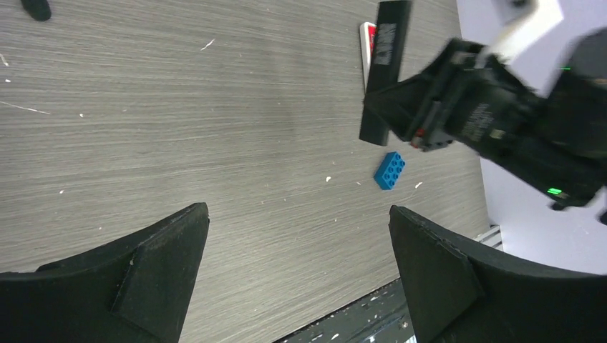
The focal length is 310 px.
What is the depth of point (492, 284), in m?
0.069
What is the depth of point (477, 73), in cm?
24.1
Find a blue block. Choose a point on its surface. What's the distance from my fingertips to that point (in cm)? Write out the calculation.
Where the fingertips would meet: pixel (296, 210), depth ≈ 14.9 cm
Blue block: pixel (389, 171), depth ≈ 52.1 cm
Ahead = object depth − fingertip depth = 52.1 − 14.9 = 37.2 cm
Right of the fingertips ≈ 14.8 cm
Down from the fingertips ≈ -1.9 cm
Total distance = √(ahead² + right² + down²) = √(37.2² + 14.8² + (-1.9)²) = 40.1 cm
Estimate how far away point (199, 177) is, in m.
0.349
